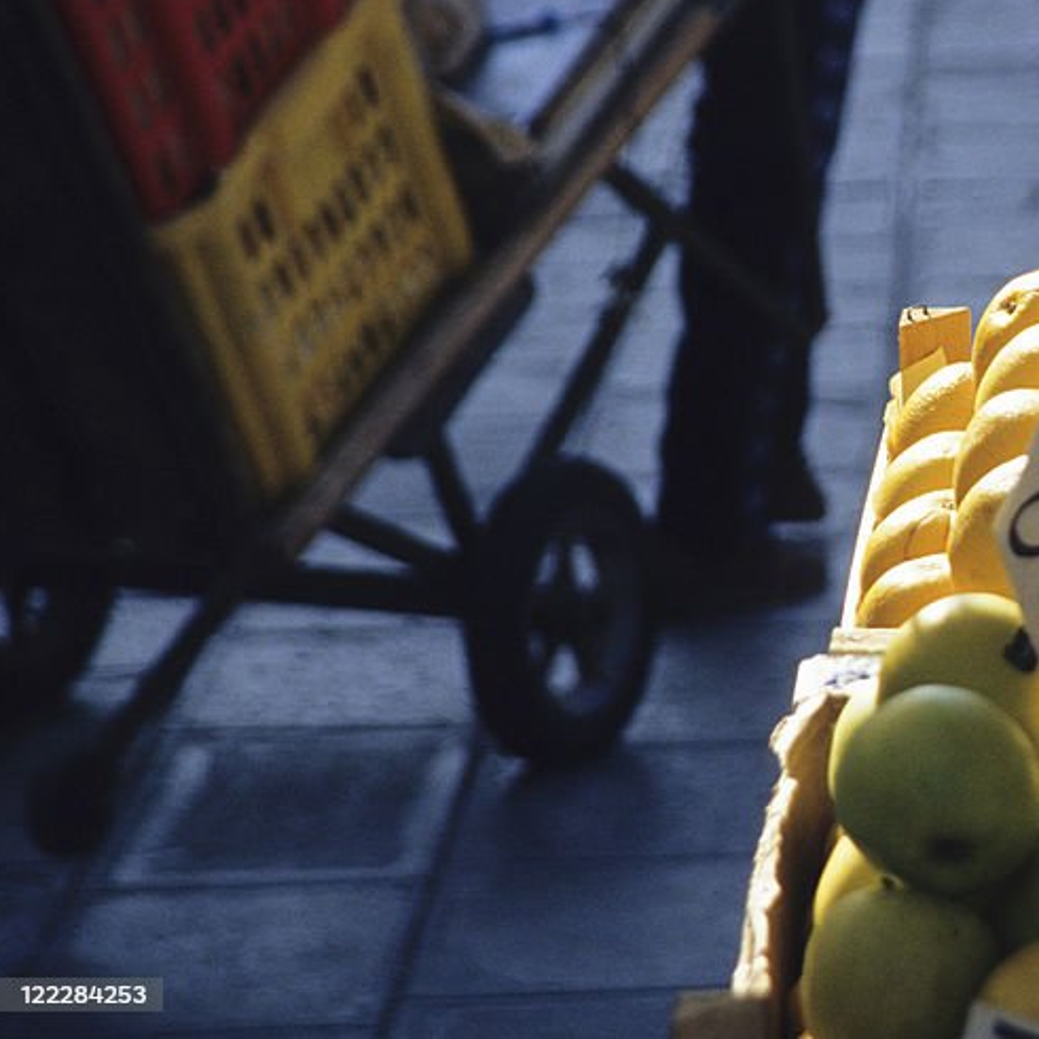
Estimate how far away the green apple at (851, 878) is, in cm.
240.5
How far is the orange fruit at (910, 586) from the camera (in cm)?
254.6
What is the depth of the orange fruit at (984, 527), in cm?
249.1
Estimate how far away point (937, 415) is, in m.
2.71
